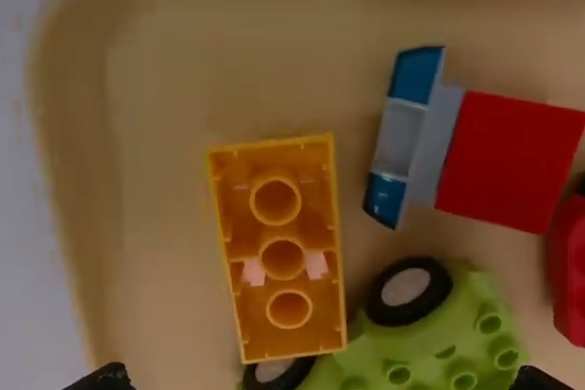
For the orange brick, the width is 33 millimeters.
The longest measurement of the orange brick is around 65 millimeters.
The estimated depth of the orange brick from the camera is 116 millimeters.
